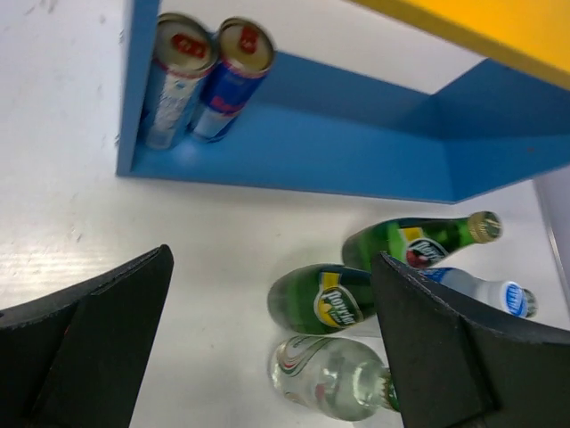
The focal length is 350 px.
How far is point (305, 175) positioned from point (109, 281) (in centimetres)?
35.8

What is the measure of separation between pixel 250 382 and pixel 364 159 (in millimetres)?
326

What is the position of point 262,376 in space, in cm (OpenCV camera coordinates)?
(-2.3, 16.9, 36.5)

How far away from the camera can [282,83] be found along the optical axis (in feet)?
1.53

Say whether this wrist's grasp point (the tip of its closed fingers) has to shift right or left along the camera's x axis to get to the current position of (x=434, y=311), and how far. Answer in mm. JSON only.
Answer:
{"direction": "right", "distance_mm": 44}

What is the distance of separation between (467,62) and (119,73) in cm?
67.0

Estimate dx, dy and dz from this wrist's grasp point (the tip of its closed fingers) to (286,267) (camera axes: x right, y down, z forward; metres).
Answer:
(0.009, 0.042, 0.261)

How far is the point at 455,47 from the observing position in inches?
27.80

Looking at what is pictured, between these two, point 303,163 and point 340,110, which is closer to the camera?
point 303,163

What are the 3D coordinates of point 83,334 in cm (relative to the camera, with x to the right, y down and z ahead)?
(-4.9, 2.9, 8.5)

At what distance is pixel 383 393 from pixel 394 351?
151 millimetres

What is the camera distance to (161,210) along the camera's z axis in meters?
0.36

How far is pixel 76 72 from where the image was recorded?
1.173ft

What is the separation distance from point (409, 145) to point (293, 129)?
0.688 ft

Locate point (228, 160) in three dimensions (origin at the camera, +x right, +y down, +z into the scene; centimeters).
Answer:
(-6.3, -6.4, 39.9)

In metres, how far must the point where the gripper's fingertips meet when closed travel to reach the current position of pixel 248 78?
0.19

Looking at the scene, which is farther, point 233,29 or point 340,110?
point 340,110

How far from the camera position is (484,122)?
1.730 feet

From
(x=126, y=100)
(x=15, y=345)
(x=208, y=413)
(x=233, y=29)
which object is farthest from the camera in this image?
(x=208, y=413)

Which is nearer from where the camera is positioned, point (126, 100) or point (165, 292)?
point (165, 292)

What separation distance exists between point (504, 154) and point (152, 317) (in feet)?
1.76

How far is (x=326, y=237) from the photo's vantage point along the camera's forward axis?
447mm

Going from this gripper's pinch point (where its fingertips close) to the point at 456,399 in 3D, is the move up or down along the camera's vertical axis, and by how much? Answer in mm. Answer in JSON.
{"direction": "down", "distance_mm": 23}

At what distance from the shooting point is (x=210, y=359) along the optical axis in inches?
13.62

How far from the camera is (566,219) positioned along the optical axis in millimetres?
733

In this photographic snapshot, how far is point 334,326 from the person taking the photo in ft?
0.98

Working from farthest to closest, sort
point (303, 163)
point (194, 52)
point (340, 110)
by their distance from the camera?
point (340, 110) → point (303, 163) → point (194, 52)
